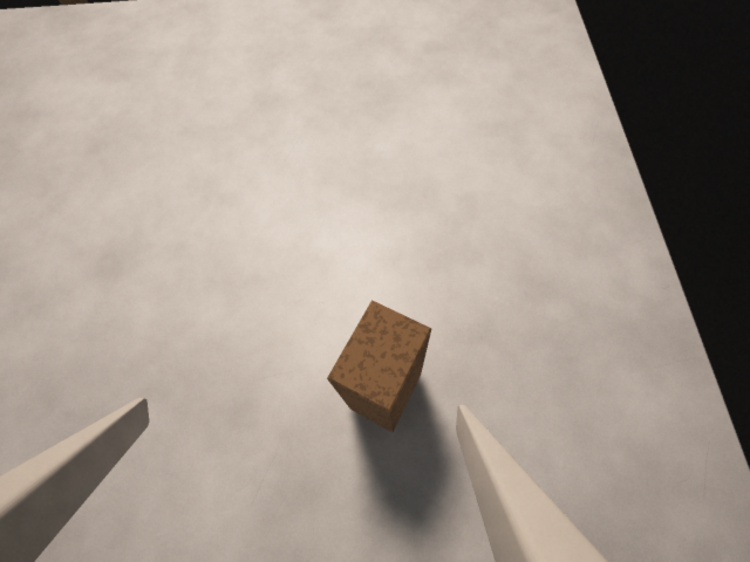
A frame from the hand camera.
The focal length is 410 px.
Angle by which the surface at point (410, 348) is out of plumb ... 90 degrees
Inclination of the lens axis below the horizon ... 65 degrees
